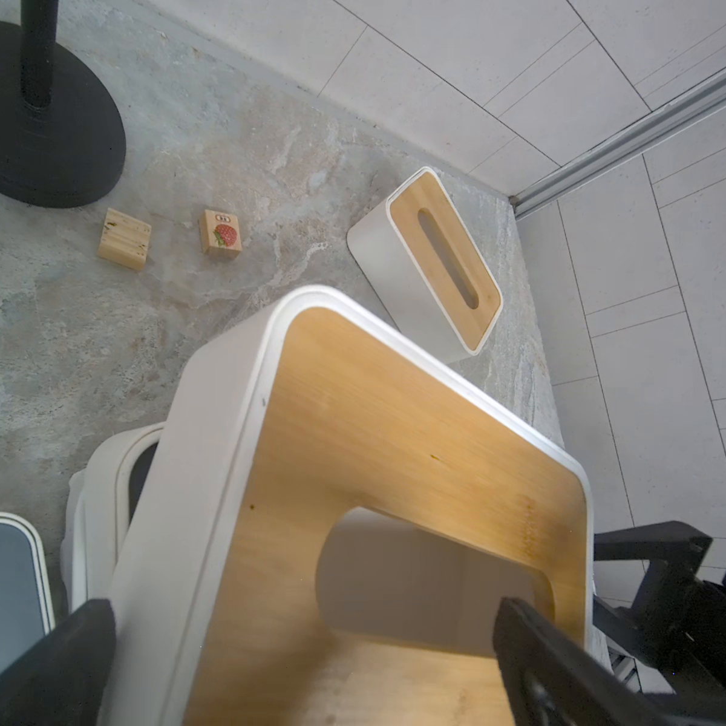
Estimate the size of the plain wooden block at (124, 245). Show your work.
Physical span: about 3.2 cm
Edges: (120, 263), (131, 217)
Span in the image = sqrt((131 - 120)^2 + (263 - 217)^2) = 47 px
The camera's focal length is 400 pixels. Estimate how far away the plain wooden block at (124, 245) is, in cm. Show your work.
Depth = focal length * physical span / span in the image = 400 * 3.2 / 47 = 27.2 cm
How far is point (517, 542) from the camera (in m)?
0.147
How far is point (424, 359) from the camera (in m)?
0.126
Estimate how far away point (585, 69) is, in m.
0.495
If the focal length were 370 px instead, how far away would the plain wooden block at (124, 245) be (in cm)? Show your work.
Depth = focal length * physical span / span in the image = 370 * 3.2 / 47 = 25.2 cm
